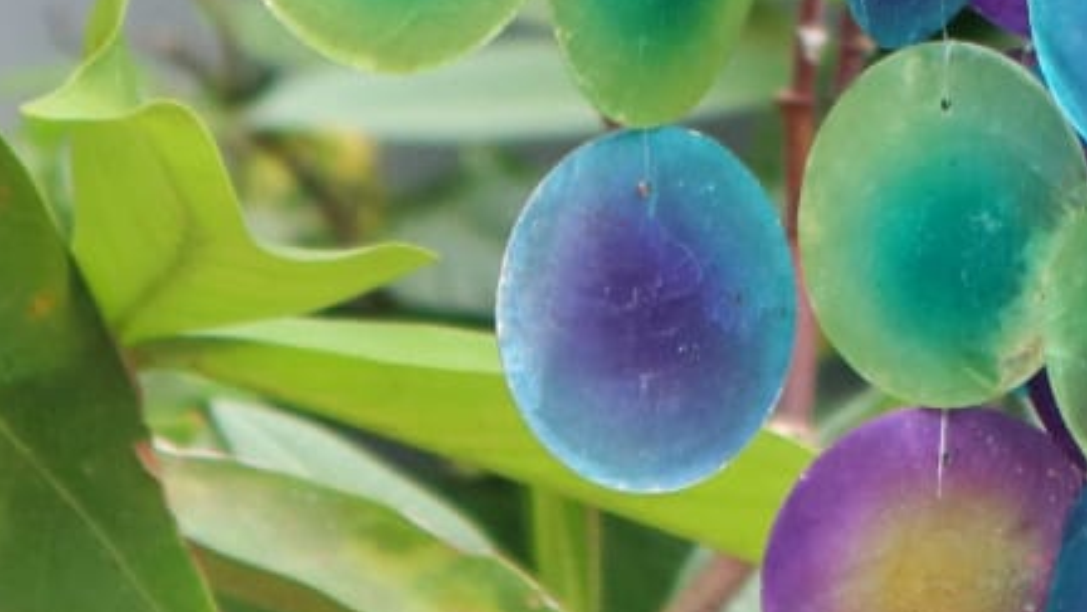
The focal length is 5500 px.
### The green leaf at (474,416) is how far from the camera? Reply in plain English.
Seen from the camera, the green leaf at (474,416) lies at a depth of 863 mm.

